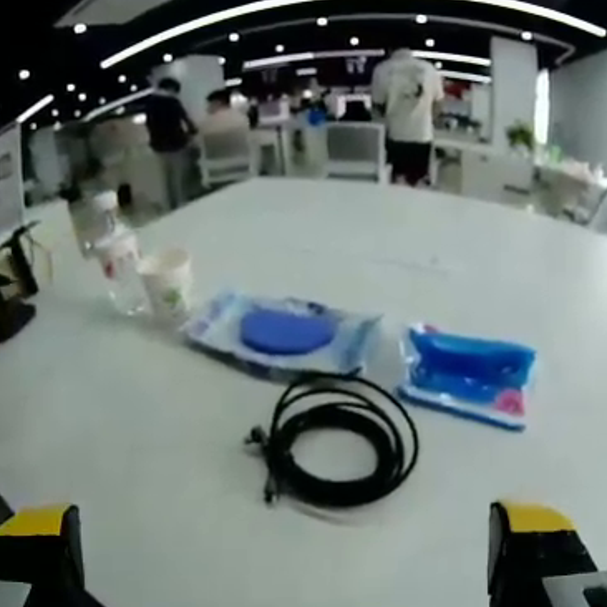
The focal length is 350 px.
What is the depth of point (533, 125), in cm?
340.5
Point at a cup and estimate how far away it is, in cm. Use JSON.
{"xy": [166, 276], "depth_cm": 39.9}
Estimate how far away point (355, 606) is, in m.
0.175
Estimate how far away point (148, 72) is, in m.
3.122
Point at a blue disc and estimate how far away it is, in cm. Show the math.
Pixel: (266, 330)
Edge pixels: (242, 328), (332, 339)
Apparent size = sqrt((332 - 242)**2 + (339 - 328)**2) = 91 px
True size ~ 10.2 cm
Distance = focal length * true size / apparent size = 350 * 10.2 / 91 = 39.2 cm
